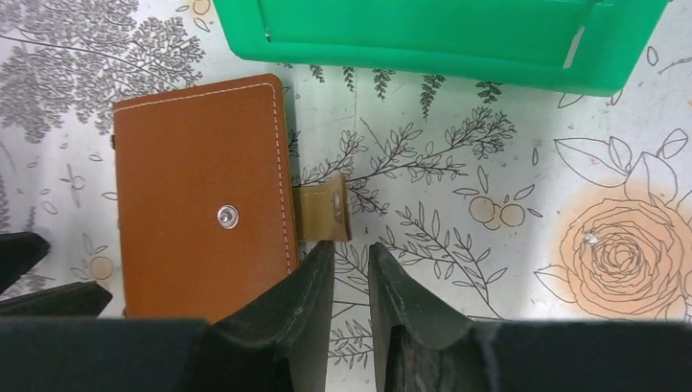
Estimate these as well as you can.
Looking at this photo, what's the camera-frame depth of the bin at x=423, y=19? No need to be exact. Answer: I'd estimate 11 centimetres.
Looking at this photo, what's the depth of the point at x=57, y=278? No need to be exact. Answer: I'd estimate 20 centimetres.
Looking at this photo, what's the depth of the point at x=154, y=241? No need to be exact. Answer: I'd estimate 17 centimetres.
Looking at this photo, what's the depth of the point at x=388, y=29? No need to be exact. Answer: I'd estimate 12 centimetres.
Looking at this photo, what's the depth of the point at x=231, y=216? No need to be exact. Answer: I'd estimate 16 centimetres.
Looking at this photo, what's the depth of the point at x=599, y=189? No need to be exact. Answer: I'd estimate 14 centimetres.
